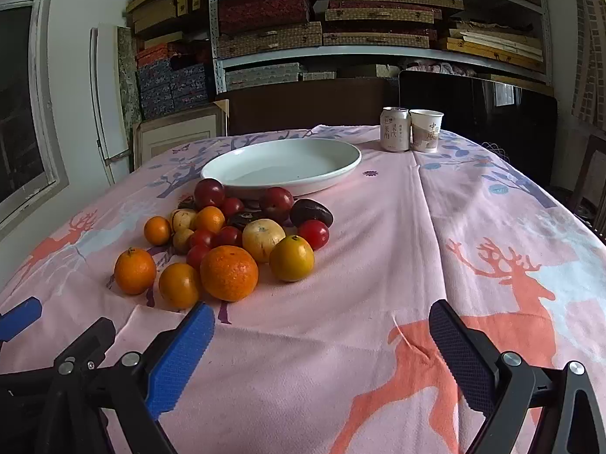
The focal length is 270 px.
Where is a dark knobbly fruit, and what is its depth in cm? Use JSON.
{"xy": [304, 208], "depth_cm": 26.6}
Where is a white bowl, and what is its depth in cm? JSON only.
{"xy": [302, 165], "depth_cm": 45.8}
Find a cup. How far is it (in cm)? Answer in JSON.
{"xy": [425, 122], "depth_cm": 48.0}
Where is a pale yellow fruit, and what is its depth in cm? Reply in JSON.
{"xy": [264, 234], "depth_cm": 23.6}
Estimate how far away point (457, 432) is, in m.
0.10
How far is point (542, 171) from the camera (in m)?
1.11
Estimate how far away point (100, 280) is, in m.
0.22
